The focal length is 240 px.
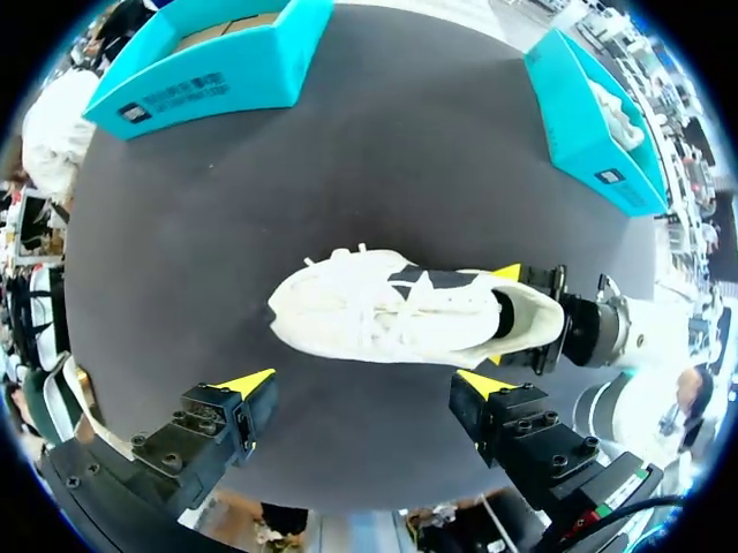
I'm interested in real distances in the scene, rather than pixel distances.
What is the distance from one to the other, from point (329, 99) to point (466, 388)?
0.342 m

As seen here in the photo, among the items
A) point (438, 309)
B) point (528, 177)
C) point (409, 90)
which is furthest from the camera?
point (528, 177)

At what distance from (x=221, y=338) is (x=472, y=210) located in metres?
0.355

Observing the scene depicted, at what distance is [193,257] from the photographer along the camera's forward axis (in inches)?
9.97

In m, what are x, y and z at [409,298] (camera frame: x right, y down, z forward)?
(0.036, 0.014, 0.200)

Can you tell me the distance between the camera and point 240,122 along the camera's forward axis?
9.66 inches

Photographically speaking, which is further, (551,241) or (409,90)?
(551,241)

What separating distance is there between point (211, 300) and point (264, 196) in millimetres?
143

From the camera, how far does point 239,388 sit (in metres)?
0.082

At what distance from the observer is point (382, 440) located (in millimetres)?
289

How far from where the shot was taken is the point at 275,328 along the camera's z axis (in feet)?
0.711

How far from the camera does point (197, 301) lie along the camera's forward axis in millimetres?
257

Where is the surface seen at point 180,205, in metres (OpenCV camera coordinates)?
(-0.251, -0.103, 0.246)

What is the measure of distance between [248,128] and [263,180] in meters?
0.087

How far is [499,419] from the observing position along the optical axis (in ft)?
0.205

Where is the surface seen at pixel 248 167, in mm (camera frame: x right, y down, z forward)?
(-146, -142, 253)

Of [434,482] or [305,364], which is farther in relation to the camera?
[434,482]

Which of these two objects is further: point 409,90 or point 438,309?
point 409,90

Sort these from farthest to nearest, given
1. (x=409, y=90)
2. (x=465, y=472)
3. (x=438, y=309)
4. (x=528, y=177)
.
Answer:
(x=465, y=472) > (x=528, y=177) > (x=409, y=90) > (x=438, y=309)

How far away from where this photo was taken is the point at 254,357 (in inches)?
10.55

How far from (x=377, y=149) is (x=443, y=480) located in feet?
1.724

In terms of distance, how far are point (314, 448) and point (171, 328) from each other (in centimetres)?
26.3

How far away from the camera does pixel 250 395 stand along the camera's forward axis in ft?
0.261
